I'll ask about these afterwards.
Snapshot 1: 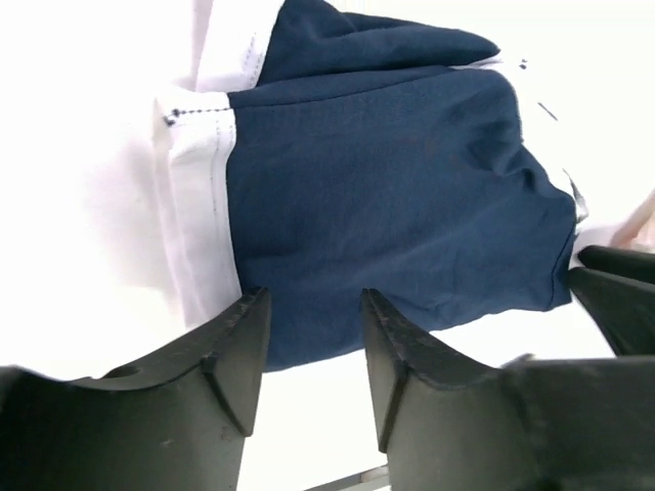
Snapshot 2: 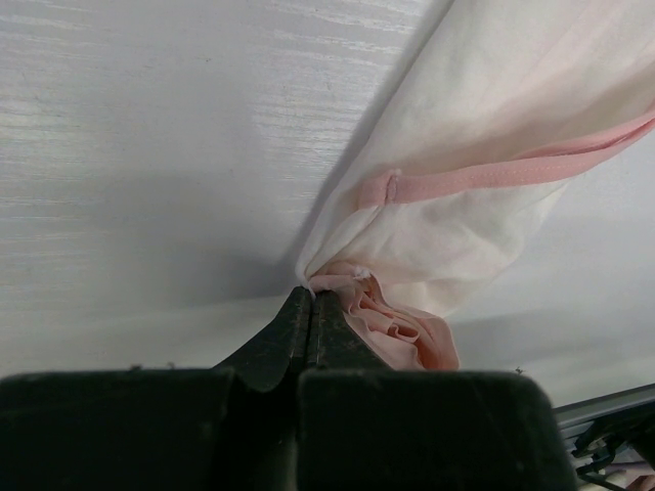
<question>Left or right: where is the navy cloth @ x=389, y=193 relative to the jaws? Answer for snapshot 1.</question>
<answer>right</answer>
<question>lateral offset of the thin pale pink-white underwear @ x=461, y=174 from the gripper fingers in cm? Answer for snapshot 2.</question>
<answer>right by 4.7</answer>
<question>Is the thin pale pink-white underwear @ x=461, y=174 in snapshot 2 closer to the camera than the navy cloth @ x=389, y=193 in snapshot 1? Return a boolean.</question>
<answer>True</answer>
